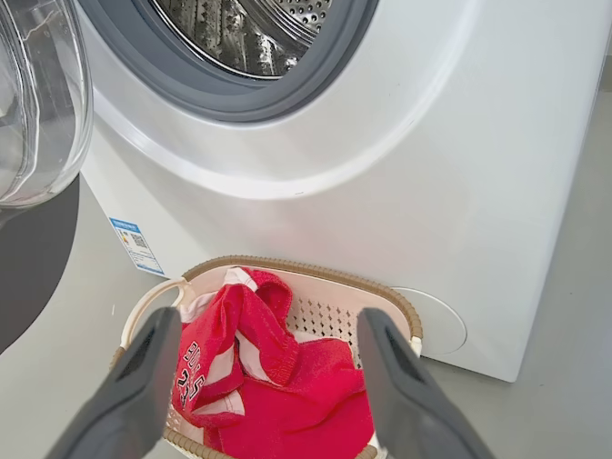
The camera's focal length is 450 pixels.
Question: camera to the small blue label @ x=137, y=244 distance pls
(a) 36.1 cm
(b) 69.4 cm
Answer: (b) 69.4 cm

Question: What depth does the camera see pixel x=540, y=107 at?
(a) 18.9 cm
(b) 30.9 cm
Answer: (b) 30.9 cm

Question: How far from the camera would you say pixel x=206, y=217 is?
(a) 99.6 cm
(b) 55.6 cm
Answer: (b) 55.6 cm

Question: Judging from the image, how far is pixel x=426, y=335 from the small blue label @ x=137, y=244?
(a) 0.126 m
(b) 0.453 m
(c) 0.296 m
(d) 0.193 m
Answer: (b) 0.453 m

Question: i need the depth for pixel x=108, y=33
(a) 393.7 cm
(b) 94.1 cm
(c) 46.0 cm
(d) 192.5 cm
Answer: (c) 46.0 cm

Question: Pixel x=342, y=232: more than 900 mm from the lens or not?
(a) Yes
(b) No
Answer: (b) No

